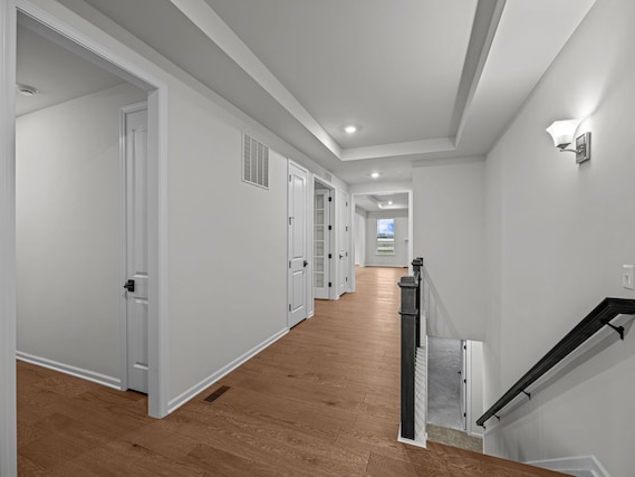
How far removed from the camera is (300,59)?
240cm

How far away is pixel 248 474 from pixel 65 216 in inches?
112

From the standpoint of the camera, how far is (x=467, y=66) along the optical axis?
2462 millimetres

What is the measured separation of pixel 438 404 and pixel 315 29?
228 inches

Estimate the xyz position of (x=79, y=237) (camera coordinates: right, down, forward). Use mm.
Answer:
(-2254, -12, 2684)

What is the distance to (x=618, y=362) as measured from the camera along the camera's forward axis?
4.29 feet

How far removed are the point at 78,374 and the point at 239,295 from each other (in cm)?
161

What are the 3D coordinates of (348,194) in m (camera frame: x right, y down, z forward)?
(0.78, -1.08, 6.91)

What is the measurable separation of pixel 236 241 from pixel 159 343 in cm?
117

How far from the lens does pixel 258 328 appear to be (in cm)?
329

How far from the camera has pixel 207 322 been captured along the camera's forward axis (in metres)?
2.50

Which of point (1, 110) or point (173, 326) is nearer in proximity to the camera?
point (1, 110)

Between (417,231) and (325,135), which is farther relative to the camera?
(417,231)

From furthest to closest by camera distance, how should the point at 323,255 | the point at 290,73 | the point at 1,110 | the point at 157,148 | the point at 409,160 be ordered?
the point at 323,255
the point at 409,160
the point at 290,73
the point at 157,148
the point at 1,110

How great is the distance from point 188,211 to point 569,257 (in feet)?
9.07

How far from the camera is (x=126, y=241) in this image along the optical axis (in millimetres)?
2421

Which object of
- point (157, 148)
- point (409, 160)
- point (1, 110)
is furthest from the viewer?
point (409, 160)

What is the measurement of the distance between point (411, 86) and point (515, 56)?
40.6 inches

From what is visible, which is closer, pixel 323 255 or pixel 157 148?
pixel 157 148

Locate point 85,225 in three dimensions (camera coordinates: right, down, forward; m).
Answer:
(-2.18, -0.13, 2.66)

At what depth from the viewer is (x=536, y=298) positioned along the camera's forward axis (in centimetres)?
230

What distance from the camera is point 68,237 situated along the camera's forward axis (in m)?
2.74

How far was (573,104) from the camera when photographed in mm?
1751
